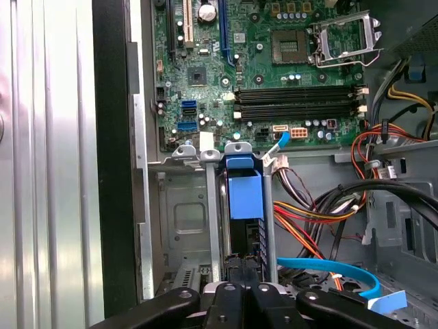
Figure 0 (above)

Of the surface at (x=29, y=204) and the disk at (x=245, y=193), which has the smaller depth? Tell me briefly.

The closer one is the disk at (x=245, y=193).

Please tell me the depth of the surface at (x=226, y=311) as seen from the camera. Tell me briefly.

Its depth is about 94 millimeters.

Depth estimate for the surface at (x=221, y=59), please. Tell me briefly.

I'd estimate 318 millimeters.

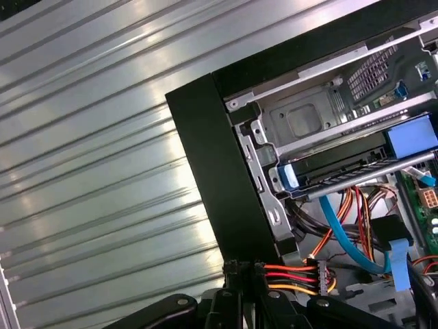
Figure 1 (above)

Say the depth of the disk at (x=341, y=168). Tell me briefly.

186 millimeters or so.

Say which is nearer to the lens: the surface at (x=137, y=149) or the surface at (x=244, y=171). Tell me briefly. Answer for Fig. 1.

I'd say the surface at (x=244, y=171).

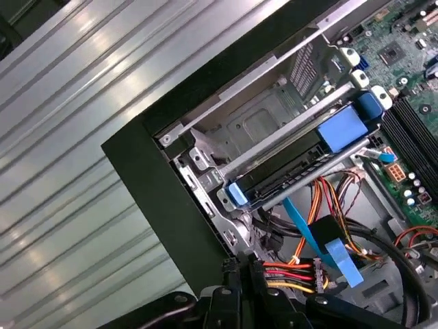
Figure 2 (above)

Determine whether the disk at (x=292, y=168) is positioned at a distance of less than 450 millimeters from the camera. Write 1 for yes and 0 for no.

1

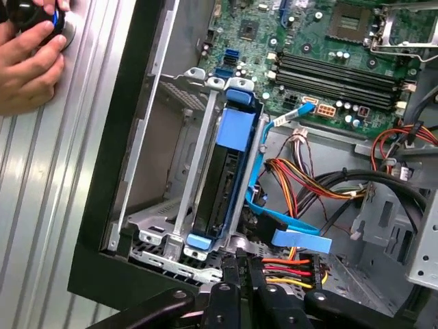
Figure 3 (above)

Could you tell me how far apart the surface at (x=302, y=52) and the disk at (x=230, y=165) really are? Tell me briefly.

approx 203 millimeters

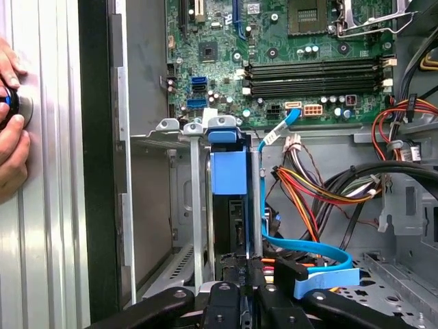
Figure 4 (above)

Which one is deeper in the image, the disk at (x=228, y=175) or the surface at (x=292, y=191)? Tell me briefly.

The surface at (x=292, y=191) is the more distant one.

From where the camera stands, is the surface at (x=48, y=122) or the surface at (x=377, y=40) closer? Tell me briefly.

Should be the surface at (x=377, y=40).

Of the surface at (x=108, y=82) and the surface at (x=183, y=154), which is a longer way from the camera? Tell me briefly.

The surface at (x=183, y=154) is further.

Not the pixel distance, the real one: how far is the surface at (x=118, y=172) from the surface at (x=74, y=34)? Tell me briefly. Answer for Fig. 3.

Straight line: 299 millimeters.

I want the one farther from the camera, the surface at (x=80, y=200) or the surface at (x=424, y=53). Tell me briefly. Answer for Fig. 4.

The surface at (x=80, y=200) is further away.

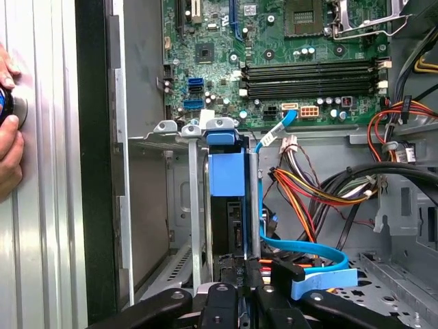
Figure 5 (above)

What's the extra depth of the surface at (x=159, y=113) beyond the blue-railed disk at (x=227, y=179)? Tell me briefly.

My estimate is 129 millimeters.

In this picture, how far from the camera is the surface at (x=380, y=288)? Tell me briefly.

Looks like 233 millimeters.

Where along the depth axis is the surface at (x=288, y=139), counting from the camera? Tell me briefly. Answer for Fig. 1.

It's 337 millimeters away.

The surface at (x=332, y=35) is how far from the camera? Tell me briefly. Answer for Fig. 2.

Somewhere near 296 millimeters.

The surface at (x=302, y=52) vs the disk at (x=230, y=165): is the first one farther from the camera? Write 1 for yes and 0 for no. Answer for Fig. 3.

1

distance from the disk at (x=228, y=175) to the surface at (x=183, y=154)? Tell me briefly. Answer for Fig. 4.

Looks like 171 millimeters.

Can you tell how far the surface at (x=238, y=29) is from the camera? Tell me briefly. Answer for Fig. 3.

Approximately 326 millimeters.

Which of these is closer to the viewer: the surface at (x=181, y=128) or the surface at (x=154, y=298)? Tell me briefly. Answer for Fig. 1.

The surface at (x=181, y=128) is the nearer one.

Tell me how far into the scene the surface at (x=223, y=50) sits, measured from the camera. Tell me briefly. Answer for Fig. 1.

I'd say 352 millimeters.

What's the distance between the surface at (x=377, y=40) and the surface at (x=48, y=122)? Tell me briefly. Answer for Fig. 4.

It comes to 403 millimeters.

